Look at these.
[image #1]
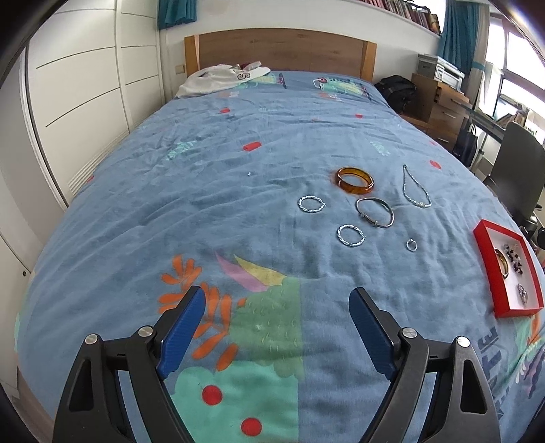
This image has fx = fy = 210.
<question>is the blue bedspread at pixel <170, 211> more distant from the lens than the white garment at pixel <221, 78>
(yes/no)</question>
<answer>no</answer>
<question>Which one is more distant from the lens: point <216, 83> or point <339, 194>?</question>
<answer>point <216, 83></answer>
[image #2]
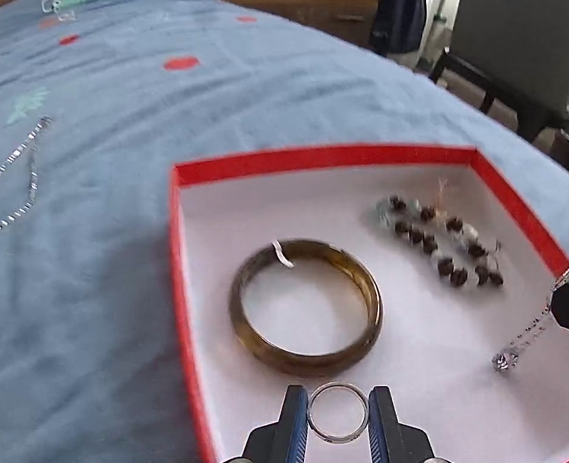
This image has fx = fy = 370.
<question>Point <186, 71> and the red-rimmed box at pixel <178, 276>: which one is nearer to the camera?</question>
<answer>the red-rimmed box at pixel <178, 276></answer>
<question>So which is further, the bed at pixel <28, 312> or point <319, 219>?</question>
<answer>point <319, 219></answer>
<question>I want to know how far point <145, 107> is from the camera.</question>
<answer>32.2cm</answer>
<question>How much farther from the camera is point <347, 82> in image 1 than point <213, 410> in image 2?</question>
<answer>95.4cm</answer>
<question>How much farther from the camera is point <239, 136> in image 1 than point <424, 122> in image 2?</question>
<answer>16.8cm</answer>
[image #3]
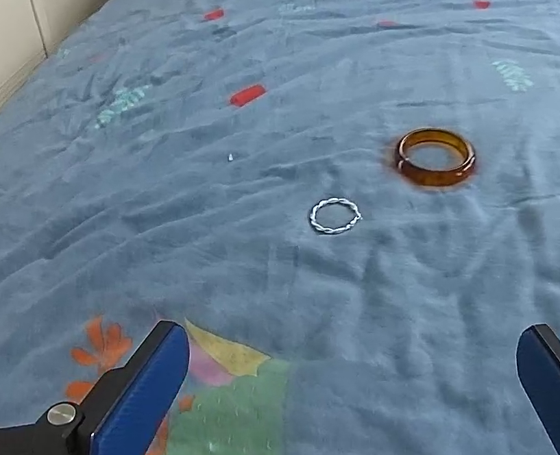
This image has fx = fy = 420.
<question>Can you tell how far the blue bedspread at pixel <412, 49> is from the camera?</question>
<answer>54.4cm</answer>
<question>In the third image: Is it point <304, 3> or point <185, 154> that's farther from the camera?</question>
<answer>point <304, 3></answer>
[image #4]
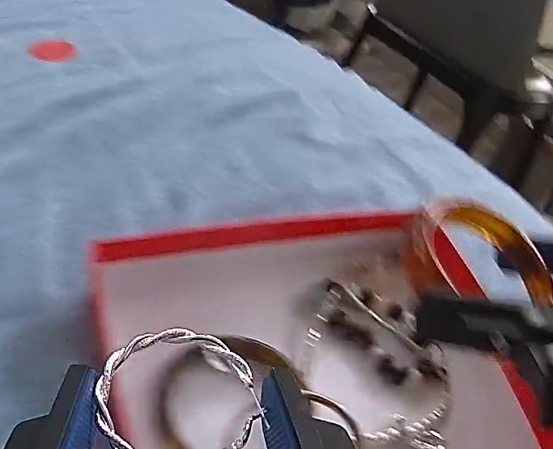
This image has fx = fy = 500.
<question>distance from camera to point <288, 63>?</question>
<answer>51.0cm</answer>
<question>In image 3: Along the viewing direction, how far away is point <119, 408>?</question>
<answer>7.9cm</answer>
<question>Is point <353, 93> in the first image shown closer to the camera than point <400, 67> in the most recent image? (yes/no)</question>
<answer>yes</answer>
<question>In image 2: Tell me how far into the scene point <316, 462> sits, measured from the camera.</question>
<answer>12.9cm</answer>
